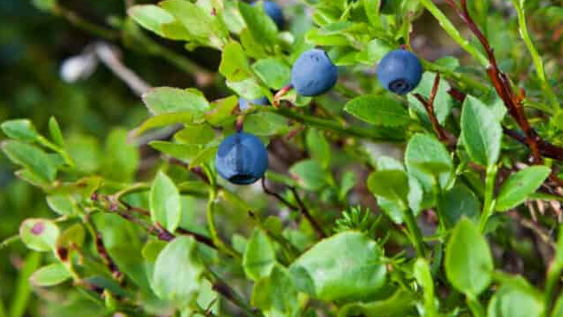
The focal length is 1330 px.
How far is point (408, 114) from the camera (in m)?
0.21
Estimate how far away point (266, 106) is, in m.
0.21
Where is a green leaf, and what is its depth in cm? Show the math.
Position in the image: (341, 267)
Edge pixels: (292, 275), (383, 261)
Size in the image = √((383 − 292)² + (275 − 261)²) = 92 px
Physical size ≈ 1.3 cm
Depth = focal length × physical size ÷ size in the image = 1330 × 1.3 ÷ 92 = 18.8 cm
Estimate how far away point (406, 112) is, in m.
0.21
